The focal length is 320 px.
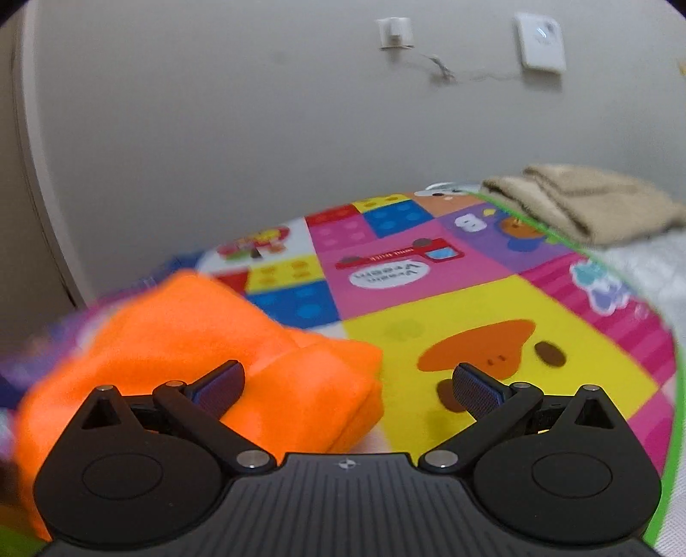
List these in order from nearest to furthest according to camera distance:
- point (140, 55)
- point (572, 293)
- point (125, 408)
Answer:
1. point (125, 408)
2. point (572, 293)
3. point (140, 55)

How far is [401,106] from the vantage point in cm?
70.9

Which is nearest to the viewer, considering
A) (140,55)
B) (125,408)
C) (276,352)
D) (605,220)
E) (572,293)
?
(125,408)

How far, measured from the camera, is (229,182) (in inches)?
33.49

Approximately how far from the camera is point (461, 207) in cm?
47.9

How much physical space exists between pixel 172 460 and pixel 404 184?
843 mm

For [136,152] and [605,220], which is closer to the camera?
[605,220]

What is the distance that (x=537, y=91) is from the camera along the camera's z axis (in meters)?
0.619

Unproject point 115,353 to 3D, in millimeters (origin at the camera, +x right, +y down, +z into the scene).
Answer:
(-122, 32, 132)

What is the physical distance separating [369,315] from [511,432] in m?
0.217

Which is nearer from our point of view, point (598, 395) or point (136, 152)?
point (598, 395)

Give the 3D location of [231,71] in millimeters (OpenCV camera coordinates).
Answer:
(-325, -601, 684)

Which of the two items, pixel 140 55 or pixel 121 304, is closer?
pixel 121 304

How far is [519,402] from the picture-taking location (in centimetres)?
7.7

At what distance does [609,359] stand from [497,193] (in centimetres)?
39.3

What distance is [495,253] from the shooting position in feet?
1.128

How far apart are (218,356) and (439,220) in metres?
0.392

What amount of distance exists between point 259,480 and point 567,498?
0.057 metres

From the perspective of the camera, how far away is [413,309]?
0.280 meters

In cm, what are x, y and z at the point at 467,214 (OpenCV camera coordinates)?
(17.7, -11.7, 45.4)

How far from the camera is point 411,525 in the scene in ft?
0.132

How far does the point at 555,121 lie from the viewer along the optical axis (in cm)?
65.0

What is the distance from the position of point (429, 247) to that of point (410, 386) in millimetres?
223
